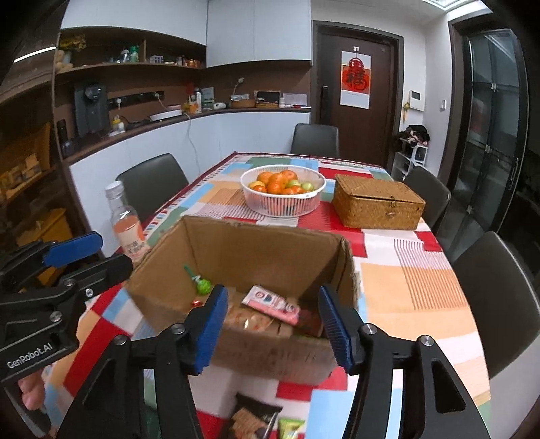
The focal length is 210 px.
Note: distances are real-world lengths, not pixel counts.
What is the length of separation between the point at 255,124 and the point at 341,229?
166.4 cm

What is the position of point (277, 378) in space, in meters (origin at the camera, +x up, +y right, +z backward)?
(-0.183, 0.005, -0.216)

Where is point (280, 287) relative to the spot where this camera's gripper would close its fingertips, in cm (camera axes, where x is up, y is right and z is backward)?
(-4.9, 1.0, -18.9)

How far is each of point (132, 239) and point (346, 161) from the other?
1.058 metres

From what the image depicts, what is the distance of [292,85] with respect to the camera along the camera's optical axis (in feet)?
5.641

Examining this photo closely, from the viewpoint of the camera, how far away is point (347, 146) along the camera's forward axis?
2.159 meters

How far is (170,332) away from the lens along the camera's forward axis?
72mm

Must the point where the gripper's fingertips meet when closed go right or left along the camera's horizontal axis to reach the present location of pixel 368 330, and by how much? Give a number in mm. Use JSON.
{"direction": "right", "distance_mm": 39}

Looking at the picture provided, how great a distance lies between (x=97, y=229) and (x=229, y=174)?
72.9 cm

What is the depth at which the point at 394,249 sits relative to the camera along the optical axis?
1.480 feet

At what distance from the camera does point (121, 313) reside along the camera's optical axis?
294 millimetres

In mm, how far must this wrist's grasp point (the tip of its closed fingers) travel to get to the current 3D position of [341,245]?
142

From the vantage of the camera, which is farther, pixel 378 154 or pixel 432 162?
pixel 378 154

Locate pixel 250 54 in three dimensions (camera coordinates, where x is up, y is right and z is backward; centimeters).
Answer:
(161.0, -20.6, -136.5)

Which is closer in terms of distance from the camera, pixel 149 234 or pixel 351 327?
pixel 351 327

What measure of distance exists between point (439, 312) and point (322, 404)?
0.287m

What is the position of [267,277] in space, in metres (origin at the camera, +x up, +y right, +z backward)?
(-0.069, -0.009, -0.313)

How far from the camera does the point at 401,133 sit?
1.686 m

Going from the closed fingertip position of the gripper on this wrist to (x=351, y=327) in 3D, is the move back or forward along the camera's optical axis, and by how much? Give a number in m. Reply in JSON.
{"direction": "back", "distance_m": 0.050}

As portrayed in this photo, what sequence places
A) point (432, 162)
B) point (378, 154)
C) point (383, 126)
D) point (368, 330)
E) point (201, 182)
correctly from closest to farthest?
point (368, 330) < point (201, 182) < point (432, 162) < point (383, 126) < point (378, 154)

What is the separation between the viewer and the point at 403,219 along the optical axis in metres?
0.498

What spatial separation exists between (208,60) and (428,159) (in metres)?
2.356

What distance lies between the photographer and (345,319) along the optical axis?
0.279 ft

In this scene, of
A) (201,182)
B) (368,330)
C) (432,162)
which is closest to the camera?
(368,330)

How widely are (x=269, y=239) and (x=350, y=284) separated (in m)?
0.121

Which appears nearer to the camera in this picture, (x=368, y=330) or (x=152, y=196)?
(x=368, y=330)

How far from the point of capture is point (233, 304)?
31.9cm
